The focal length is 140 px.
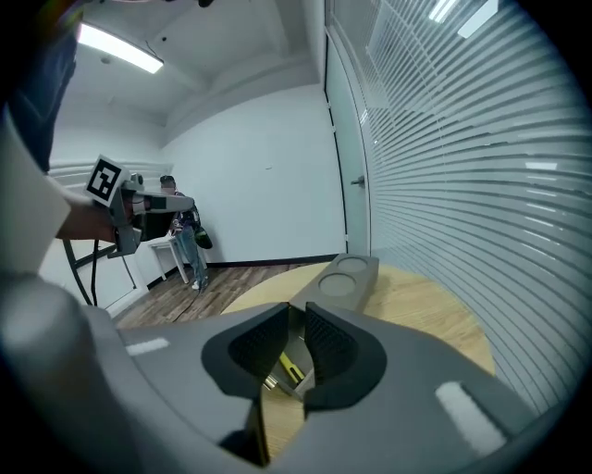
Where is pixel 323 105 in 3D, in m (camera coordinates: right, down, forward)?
(0.314, -1.576, 1.329)

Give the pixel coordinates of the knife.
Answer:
(289, 369)

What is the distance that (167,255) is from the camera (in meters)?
2.13

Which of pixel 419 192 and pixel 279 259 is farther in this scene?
pixel 279 259

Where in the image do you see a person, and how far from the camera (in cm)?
[185, 241], 154.7 cm

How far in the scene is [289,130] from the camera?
1.50 meters

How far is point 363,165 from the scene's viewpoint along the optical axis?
2.431 feet

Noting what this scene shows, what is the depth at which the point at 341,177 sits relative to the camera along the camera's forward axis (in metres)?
1.55

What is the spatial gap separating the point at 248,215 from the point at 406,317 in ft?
6.62

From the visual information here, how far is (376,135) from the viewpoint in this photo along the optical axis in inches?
21.18

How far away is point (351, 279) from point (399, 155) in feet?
1.65

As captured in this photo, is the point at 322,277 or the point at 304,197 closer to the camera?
the point at 322,277

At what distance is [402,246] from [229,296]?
1.72 meters

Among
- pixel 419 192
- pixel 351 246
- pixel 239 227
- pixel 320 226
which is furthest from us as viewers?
pixel 239 227

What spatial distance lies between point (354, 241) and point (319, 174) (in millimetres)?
895

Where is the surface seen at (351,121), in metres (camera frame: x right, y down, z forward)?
(0.382, -0.792, 0.789)

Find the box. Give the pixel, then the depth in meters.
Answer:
(346, 279), 0.285 meters

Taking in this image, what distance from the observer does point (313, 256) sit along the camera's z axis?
1.97m

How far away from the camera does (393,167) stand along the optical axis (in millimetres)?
476

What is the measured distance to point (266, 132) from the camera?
5.094ft
